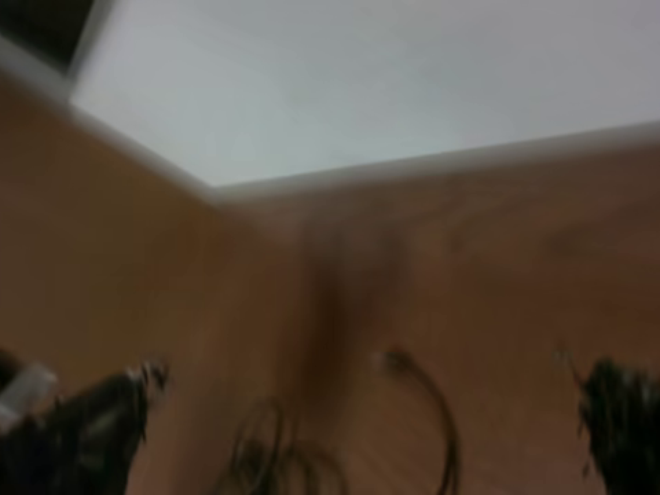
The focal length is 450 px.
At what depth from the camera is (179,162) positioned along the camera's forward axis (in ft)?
3.430

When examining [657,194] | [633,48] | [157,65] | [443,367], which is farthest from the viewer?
[157,65]

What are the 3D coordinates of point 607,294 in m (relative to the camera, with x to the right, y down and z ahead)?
(0.199, 0.034, 0.310)

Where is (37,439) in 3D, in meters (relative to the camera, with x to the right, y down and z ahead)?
(-0.045, 0.029, 0.070)

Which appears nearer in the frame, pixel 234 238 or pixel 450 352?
pixel 450 352

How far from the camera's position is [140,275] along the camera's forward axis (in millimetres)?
1056

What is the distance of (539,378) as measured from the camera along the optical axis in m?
0.320

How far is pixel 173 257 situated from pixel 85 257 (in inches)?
7.34

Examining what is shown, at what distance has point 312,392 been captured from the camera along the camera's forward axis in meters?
0.499

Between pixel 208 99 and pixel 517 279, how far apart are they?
0.495 meters

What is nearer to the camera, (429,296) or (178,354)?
(429,296)

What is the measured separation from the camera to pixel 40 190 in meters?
0.937

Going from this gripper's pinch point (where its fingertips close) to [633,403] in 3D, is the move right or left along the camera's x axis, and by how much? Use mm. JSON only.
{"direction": "right", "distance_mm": 49}

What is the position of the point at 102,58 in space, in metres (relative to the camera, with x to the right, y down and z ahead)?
(-0.340, -0.283, 0.677)

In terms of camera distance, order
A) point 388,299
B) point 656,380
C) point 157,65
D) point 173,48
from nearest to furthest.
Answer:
1. point 656,380
2. point 388,299
3. point 173,48
4. point 157,65

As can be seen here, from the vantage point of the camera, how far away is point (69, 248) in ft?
3.193

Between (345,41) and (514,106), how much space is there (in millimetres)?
162

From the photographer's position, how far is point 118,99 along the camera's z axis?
0.808 meters

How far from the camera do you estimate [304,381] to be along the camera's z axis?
52.0cm

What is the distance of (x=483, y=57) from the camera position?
0.349m

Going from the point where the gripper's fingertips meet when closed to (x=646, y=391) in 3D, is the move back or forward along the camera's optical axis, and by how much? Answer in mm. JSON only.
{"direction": "back", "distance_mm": 22}

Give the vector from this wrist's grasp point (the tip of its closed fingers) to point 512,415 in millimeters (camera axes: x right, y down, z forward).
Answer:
(131, 90, 228)

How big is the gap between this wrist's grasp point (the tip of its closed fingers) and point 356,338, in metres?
0.398

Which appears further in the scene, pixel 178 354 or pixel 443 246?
pixel 178 354

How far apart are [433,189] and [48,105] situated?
2.796 feet

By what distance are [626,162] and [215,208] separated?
2.853ft

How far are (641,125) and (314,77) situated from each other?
31.0cm
